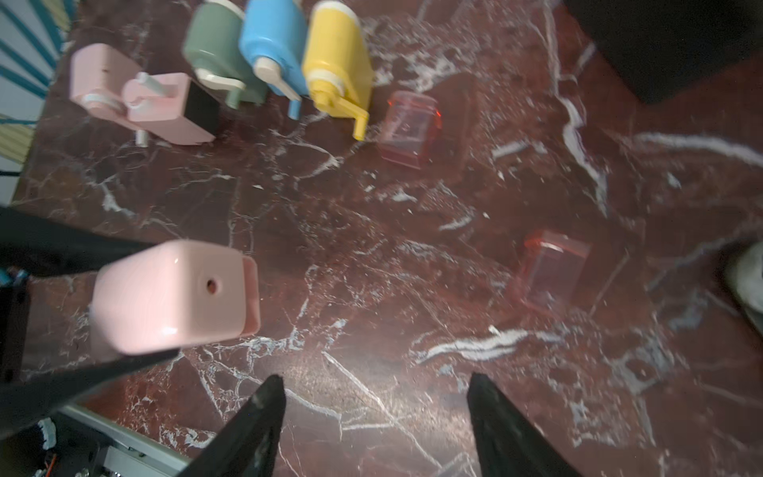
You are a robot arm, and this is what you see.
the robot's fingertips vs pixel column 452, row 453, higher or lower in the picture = higher
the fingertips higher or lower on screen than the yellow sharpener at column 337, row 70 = lower
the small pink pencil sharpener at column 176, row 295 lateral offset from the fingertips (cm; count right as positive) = -10.3
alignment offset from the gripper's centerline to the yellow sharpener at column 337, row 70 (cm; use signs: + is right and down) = [-3.6, -10.3]
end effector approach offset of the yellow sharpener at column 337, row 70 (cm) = 21.4
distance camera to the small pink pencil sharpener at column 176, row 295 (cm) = 13.7
